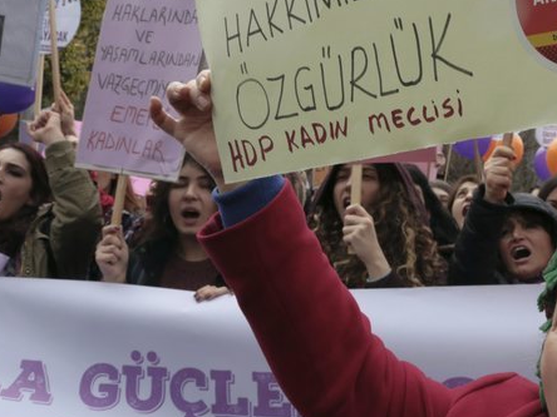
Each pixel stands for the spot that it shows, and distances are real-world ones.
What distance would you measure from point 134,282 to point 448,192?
89.8 inches

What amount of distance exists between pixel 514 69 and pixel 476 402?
648 millimetres

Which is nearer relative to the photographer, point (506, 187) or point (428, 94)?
point (428, 94)

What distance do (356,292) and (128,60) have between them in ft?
4.19

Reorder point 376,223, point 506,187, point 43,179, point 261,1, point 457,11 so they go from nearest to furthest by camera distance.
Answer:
point 457,11, point 261,1, point 506,187, point 376,223, point 43,179

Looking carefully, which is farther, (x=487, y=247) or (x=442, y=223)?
(x=442, y=223)

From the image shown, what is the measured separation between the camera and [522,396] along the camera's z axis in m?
1.76

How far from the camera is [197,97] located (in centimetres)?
207

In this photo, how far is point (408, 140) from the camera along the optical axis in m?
1.62

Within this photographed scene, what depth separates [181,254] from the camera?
3814 mm

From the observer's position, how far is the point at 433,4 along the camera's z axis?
158 cm

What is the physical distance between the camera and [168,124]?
2093mm

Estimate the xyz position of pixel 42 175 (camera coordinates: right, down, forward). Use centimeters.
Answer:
(-100, -14, 435)

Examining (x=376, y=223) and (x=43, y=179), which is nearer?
(x=376, y=223)

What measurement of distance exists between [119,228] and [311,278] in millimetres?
1990

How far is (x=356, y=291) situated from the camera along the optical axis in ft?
10.0

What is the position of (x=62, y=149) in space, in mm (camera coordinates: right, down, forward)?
(-812, -226, 3849)

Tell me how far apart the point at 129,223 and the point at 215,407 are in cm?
183

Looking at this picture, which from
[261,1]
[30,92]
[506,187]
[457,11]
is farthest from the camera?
[30,92]

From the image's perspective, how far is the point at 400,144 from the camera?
1632 mm

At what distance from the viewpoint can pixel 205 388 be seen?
3.12m

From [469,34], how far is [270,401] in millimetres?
1757

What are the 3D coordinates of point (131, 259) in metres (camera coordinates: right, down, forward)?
(-0.55, 0.19, 3.84)
